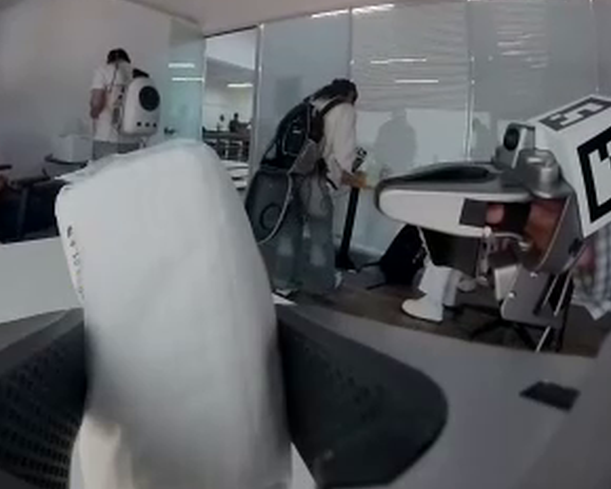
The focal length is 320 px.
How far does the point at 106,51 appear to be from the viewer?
2373 mm

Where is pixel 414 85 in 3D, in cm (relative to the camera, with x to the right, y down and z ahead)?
(105.1, -133.9, 273.5)

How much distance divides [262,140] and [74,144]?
214.8 centimetres

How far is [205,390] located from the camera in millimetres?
74

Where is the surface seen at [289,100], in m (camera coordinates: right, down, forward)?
(-0.103, -1.554, 3.304)

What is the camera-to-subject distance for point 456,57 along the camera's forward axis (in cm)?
251.8

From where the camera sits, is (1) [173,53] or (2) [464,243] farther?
(1) [173,53]

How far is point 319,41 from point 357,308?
2584 millimetres

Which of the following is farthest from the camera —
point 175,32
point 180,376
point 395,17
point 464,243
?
point 175,32

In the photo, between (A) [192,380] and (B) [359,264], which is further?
(B) [359,264]

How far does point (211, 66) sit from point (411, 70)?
99.31 inches

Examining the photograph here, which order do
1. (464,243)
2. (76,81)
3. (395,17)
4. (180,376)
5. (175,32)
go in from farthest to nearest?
(175,32) > (395,17) > (76,81) > (464,243) > (180,376)

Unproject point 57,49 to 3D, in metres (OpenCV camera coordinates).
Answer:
(-2.210, -1.762, 1.929)

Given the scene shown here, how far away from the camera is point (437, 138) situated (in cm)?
277.4

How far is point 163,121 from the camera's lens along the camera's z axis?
129.65 inches

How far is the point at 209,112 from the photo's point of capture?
3841mm

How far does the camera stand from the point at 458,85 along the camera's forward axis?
8.473 ft

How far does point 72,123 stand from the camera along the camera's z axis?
231.9 cm

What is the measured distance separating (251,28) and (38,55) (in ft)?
8.210

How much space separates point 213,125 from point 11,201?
299.0cm

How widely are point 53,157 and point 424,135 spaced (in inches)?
129.70

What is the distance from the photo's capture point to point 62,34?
6.263ft

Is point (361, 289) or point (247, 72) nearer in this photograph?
point (361, 289)
